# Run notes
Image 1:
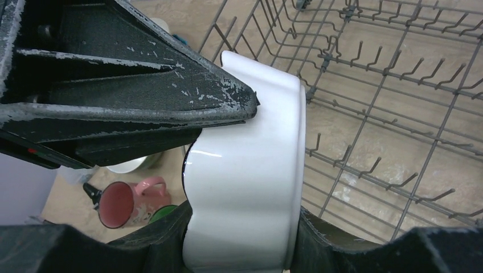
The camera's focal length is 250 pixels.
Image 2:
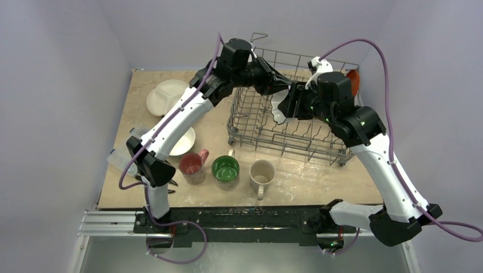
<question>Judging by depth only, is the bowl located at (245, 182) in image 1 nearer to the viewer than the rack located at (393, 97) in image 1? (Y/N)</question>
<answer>Y</answer>
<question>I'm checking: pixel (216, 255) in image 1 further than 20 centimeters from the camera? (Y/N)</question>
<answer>N</answer>
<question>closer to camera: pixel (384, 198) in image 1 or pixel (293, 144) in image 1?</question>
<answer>pixel (293, 144) in image 1</answer>
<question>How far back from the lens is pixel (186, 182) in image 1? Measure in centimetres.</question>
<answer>approximately 9.5 centimeters</answer>
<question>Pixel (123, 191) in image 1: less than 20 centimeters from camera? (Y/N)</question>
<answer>N</answer>
